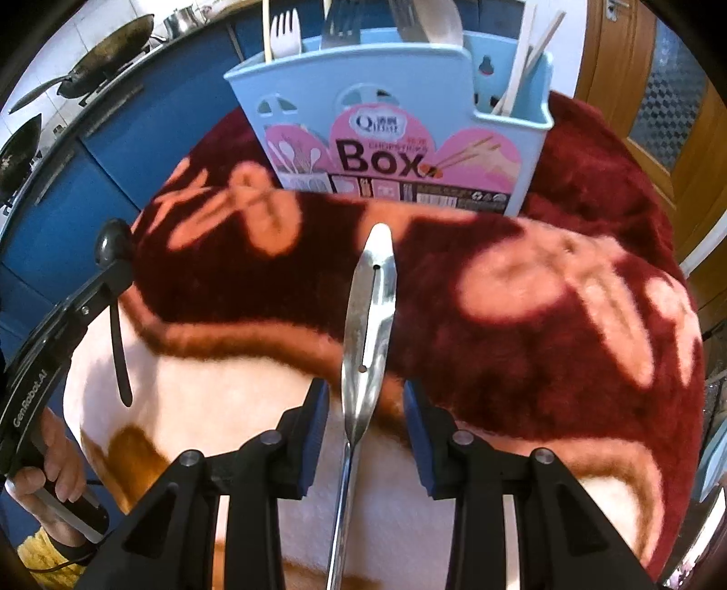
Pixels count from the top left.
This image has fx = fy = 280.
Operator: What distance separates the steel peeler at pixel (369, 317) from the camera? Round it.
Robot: The depth is 5 in.
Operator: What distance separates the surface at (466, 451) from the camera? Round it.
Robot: The depth is 3 in.
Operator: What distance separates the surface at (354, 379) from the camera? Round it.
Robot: The depth is 5 in.
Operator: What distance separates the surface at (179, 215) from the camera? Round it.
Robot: The depth is 8 in.
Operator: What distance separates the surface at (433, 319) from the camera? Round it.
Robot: The depth is 5 in.
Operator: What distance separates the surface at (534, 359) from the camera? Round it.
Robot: The depth is 5 in.
